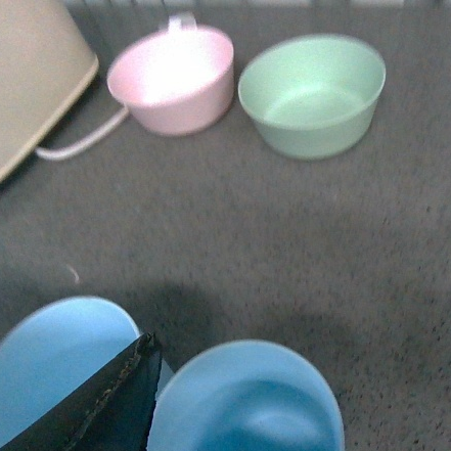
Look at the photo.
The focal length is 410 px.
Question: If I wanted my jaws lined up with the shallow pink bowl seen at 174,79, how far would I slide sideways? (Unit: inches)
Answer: left 4.8

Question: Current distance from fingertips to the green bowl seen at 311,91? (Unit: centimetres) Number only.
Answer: 33.4

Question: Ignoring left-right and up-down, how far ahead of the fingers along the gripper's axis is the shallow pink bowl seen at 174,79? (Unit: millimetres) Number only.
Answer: 381

